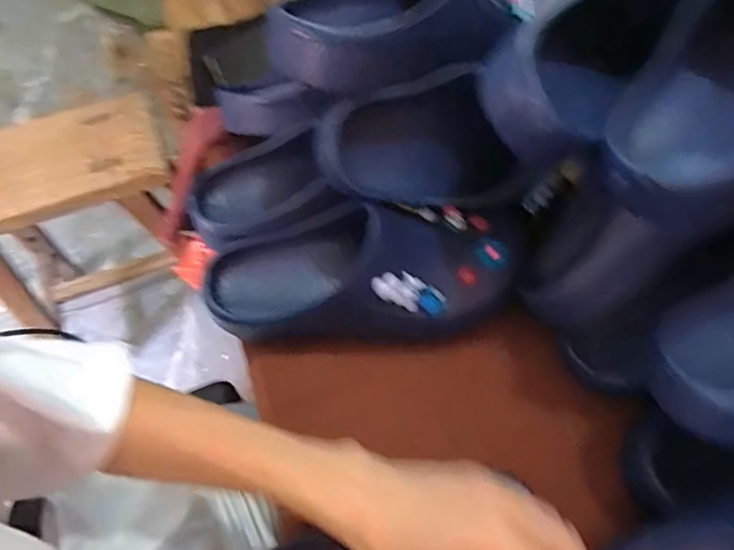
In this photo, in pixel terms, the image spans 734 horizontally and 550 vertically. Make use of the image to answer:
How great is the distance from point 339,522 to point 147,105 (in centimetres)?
73.3

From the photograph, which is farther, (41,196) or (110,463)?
(41,196)

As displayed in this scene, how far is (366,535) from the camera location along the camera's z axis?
26.8 centimetres

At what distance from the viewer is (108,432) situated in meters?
0.309

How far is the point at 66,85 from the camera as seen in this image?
163.2cm

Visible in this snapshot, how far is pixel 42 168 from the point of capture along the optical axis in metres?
0.753

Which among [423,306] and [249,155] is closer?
[423,306]

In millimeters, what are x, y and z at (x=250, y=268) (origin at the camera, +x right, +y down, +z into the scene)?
(-102, -5, 470)

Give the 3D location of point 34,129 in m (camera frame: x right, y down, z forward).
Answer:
(-0.484, -0.211, 0.778)

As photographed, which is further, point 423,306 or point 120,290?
point 120,290

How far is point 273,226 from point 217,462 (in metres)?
0.217

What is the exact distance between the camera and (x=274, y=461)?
29.8 cm

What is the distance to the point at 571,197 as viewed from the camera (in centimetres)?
46.4

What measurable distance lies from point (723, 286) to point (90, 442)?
0.407 meters

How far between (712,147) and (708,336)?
11.7 centimetres

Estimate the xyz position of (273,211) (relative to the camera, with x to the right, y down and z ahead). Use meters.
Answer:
(-0.082, -0.055, 0.467)

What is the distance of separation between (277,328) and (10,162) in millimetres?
574

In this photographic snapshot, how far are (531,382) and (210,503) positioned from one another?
30.3 centimetres

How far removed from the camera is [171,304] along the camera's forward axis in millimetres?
1229

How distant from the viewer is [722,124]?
31.5cm

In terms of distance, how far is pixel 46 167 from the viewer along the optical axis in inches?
29.73

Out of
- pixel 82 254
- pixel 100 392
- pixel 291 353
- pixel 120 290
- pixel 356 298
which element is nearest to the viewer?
pixel 100 392

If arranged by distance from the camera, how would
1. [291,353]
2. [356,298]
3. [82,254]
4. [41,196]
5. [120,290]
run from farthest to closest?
[82,254] → [120,290] → [41,196] → [291,353] → [356,298]
